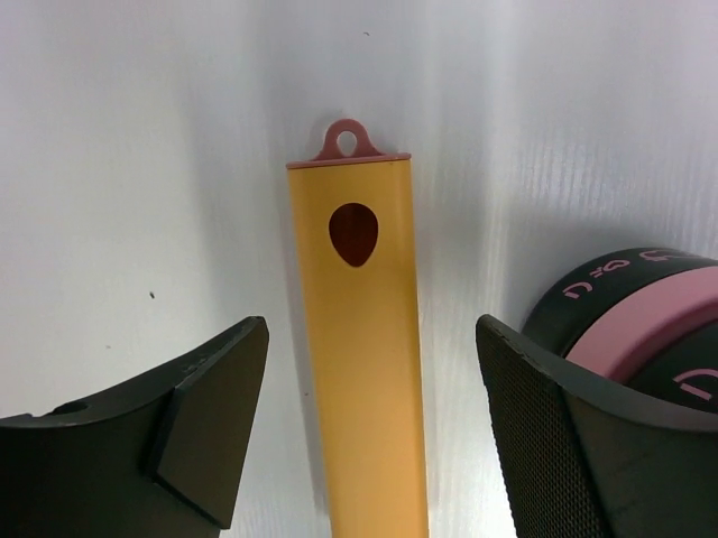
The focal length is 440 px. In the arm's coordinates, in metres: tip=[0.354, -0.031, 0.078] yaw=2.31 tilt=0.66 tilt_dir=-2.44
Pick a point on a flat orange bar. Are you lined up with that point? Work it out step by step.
Flat orange bar: at (359, 337)
Going straight down, the gripper lands at: (366, 304)
Gap right in the picture: about -0.003 m
Gap up in the picture: about -0.015 m
Picture right, in the arm's axes = (cos(yaw), sin(yaw)) = (cos(2.31), sin(2.31)) = (-0.674, 0.739)
Picture up, in the arm's axes = (-sin(yaw), cos(yaw)) = (-0.739, -0.674)
Move = gap right * picture right + gap up * picture up = -0.003 * (-0.674, 0.739) + (-0.015) * (-0.739, -0.674) = (0.013, 0.008) m
Goal = tip + move = (0.354, -0.031) + (0.013, 0.008) = (0.367, -0.023) m
Length of the move = sqrt(0.013^2 + 0.008^2) = 0.015 m
Lined up (within 0.02 m)? 0.015 < 0.02, so yes
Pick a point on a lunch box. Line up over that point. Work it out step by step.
Lunch box: at (645, 325)
Going straight down, the gripper lands at: (366, 304)
Gap right in the picture: about 0.093 m
Gap up in the picture: about 0.000 m
Picture right, in the arm's axes = (cos(yaw), sin(yaw)) = (cos(2.31), sin(2.31)) = (-0.674, 0.739)
Picture up, in the arm's axes = (-sin(yaw), cos(yaw)) = (-0.739, -0.674)
Move = gap right * picture right + gap up * picture up = 0.093 * (-0.674, 0.739) + 0.000 * (-0.739, -0.674) = (-0.063, 0.069) m
Goal = tip + move = (0.354, -0.031) + (-0.063, 0.069) = (0.291, 0.038) m
Length of the move = sqrt((-0.063)^2 + 0.069^2) = 0.093 m
Lined up before the move (within 0.02 m)? 0.093 >= 0.02, so no
